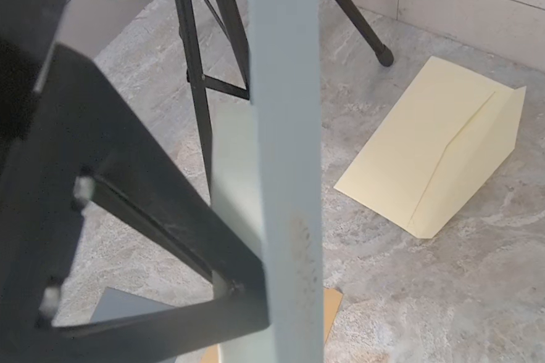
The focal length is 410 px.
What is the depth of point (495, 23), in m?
0.50
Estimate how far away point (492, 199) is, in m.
0.45
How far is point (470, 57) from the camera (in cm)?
53.5
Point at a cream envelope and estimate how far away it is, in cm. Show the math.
Location: (444, 137)
Endpoints: (391, 109), (485, 180)
Apparent size = sqrt((485 - 391)**2 + (180 - 109)**2) = 118 px
Actual size ~ 13.8 cm
Depth = focal length * actual size / apparent size = 410 * 13.8 / 118 = 47.9 cm
